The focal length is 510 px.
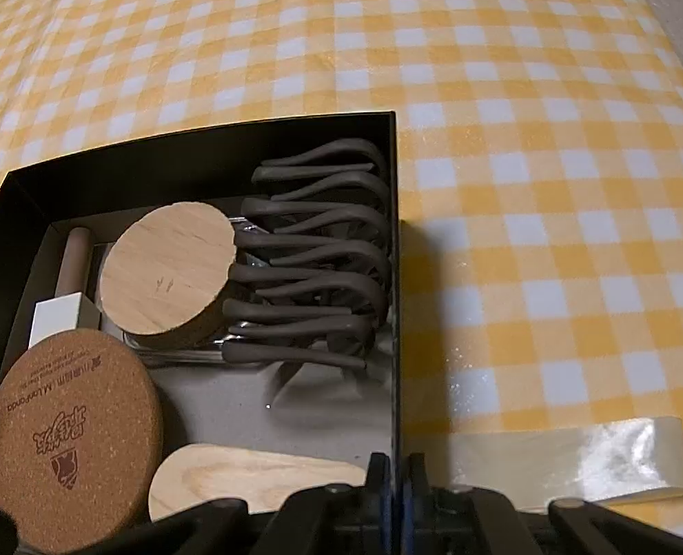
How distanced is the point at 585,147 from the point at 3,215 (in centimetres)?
30.6

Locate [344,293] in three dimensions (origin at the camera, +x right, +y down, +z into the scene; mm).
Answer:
(1, 6, 184)

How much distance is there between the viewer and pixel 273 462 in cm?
16.9

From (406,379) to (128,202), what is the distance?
160mm

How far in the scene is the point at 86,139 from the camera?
31.3 cm

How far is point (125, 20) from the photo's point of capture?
14.81 inches

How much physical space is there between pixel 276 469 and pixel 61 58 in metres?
0.393

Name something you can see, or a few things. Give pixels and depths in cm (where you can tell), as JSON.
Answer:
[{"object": "round cork coaster", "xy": [73, 440], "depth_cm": 18.0}, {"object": "black open box", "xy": [183, 154], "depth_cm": 21.6}, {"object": "round wooden lid", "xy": [167, 278], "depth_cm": 20.9}, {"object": "dark wire rack", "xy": [314, 260]}]

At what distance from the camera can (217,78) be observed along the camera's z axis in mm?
317

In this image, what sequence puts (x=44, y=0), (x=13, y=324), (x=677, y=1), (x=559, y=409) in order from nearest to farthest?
(x=559, y=409) → (x=13, y=324) → (x=677, y=1) → (x=44, y=0)

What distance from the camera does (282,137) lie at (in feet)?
0.678

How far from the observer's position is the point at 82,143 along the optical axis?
311mm

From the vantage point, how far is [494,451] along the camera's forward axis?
0.600ft

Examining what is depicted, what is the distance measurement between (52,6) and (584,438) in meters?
0.568

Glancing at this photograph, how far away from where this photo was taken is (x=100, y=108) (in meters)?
0.325

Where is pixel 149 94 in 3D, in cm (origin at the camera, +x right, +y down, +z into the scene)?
(-13.3, -12.7, 32.2)

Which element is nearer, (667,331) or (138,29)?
(667,331)

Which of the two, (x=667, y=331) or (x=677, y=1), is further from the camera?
(x=677, y=1)
